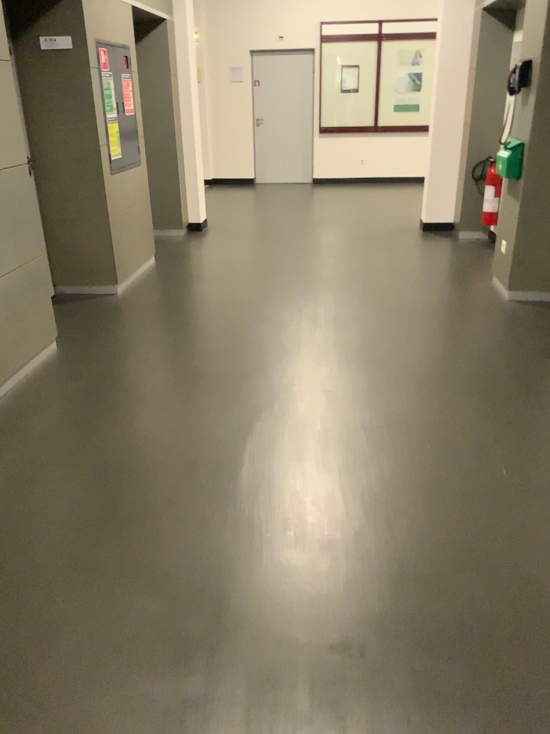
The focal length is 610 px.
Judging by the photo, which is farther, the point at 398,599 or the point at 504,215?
the point at 504,215

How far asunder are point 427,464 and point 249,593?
1008mm

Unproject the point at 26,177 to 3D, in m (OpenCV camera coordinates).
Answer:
(-1.35, -0.99, 3.31)

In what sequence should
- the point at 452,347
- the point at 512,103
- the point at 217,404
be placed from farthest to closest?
the point at 512,103, the point at 452,347, the point at 217,404

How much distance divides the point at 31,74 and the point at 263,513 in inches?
139

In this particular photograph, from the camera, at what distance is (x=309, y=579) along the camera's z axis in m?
1.93

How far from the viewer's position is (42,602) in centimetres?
187

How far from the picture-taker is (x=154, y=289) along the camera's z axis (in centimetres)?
480

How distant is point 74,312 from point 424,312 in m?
2.49

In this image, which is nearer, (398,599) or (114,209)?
(398,599)

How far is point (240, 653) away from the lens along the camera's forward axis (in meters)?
1.68

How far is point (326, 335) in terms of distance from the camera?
151 inches

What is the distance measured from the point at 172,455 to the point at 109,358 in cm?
118

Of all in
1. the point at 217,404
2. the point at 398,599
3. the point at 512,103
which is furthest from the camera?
the point at 512,103

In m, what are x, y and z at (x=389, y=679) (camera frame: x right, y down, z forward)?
(0.31, 0.85, 1.60)

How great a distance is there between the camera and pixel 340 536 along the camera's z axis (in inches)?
83.6

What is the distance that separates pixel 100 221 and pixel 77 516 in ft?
9.20

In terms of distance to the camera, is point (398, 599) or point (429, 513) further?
point (429, 513)

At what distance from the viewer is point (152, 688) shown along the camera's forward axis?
1589mm

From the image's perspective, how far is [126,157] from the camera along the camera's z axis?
4.85 metres

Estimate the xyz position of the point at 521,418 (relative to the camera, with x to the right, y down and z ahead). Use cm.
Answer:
(117, 28, 286)

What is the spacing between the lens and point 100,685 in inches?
62.9

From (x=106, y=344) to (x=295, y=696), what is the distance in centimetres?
266
